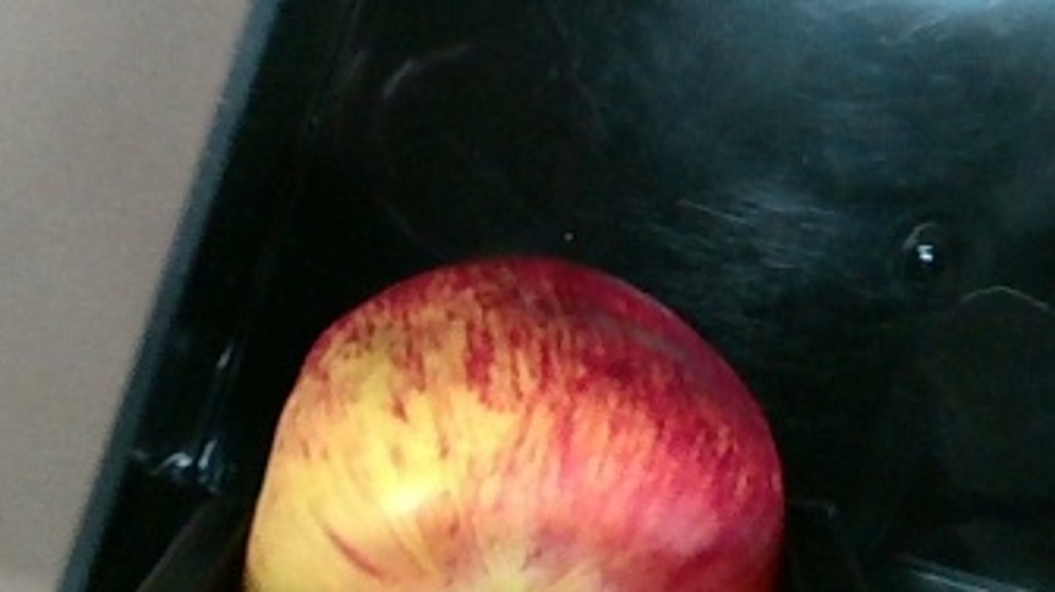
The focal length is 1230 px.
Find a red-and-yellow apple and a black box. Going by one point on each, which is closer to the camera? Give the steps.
Red-and-yellow apple: pixel (518, 552), depth ≈ 13.1 cm
Black box: pixel (899, 67), depth ≈ 29.1 cm
Depths: 13.1 < 29.1
Closer: red-and-yellow apple
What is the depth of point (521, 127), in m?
0.284
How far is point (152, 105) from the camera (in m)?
0.276
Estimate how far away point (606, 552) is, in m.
0.132
